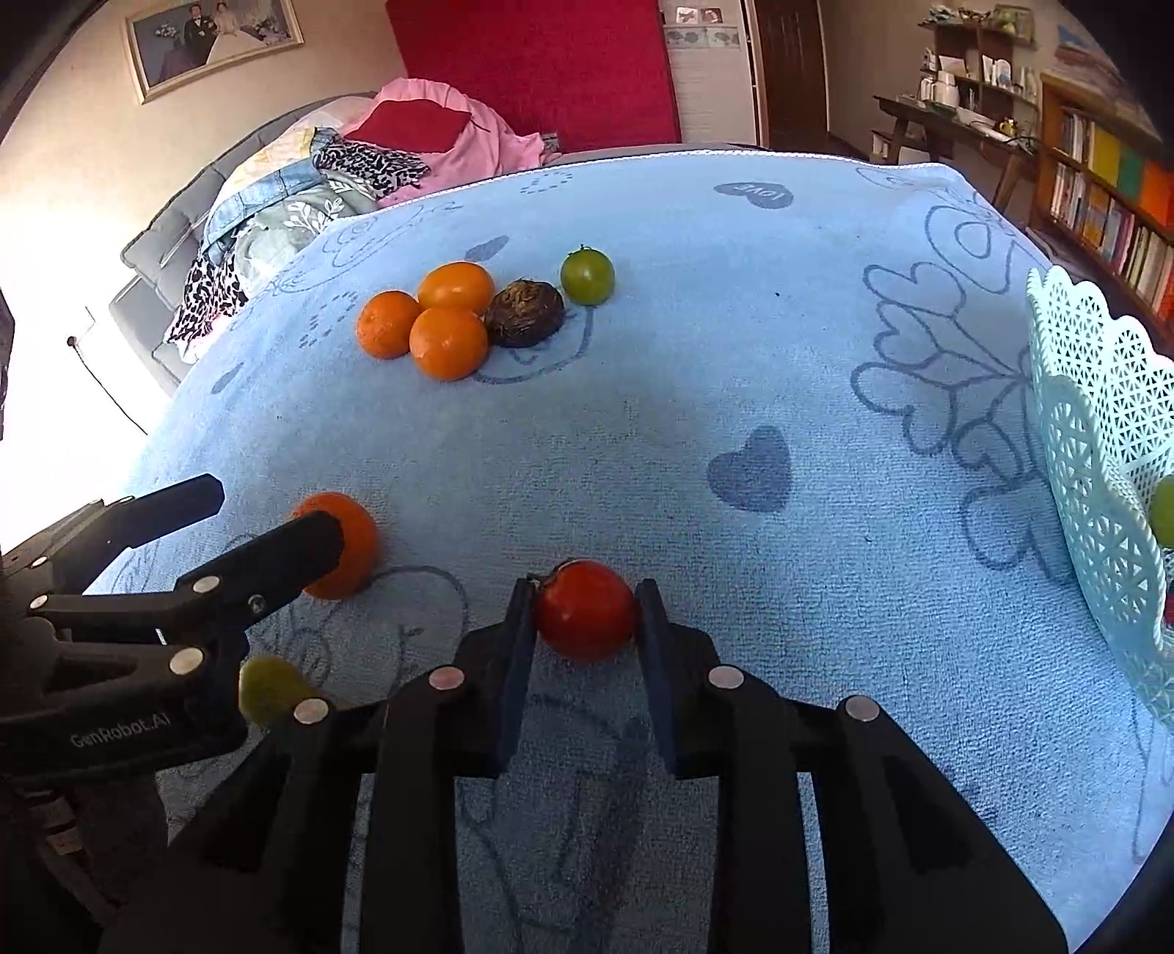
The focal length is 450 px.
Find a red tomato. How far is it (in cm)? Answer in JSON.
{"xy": [585, 607], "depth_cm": 10.8}
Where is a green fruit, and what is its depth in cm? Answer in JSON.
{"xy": [588, 276], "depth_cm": 21.2}
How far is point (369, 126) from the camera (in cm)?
120.8
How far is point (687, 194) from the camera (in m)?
0.30
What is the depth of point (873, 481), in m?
0.14
